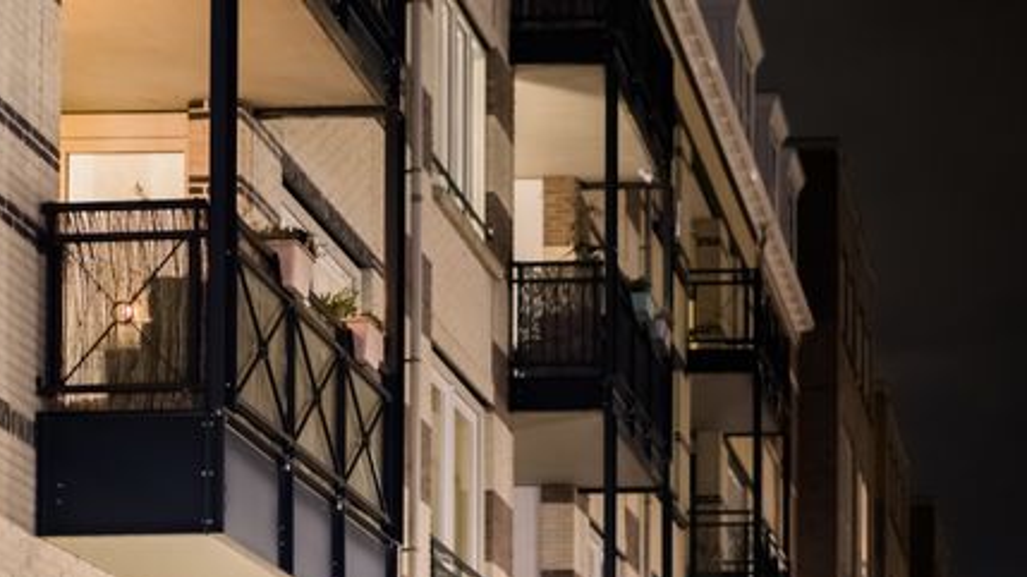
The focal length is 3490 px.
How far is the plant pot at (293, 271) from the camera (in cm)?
2059.4
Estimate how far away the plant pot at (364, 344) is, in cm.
2248.4
